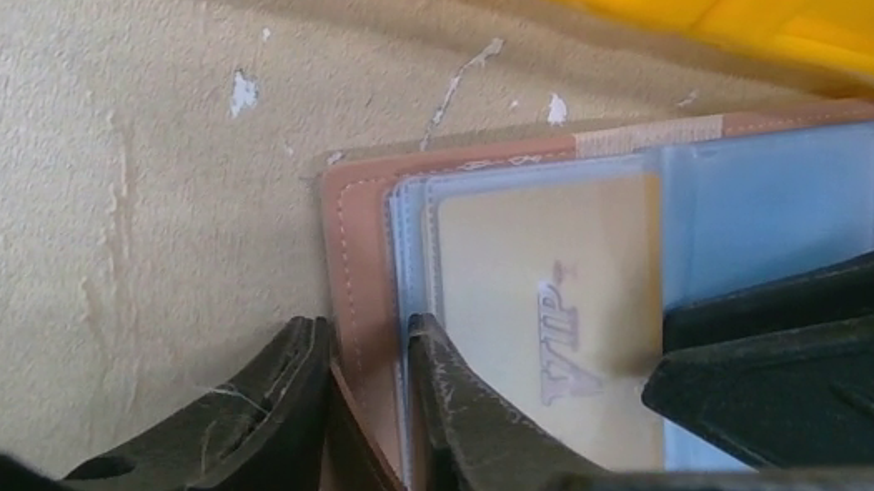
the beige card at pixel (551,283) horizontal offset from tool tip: 1.7in right.
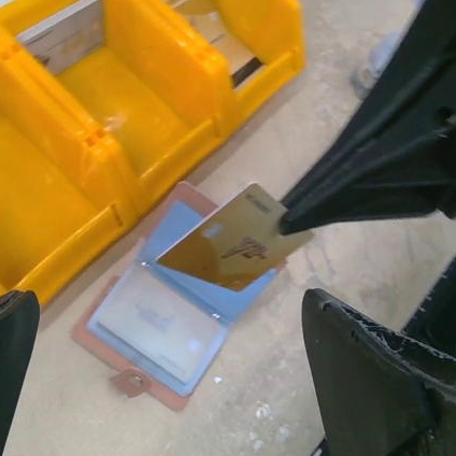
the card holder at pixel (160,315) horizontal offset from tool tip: 0.7in left.
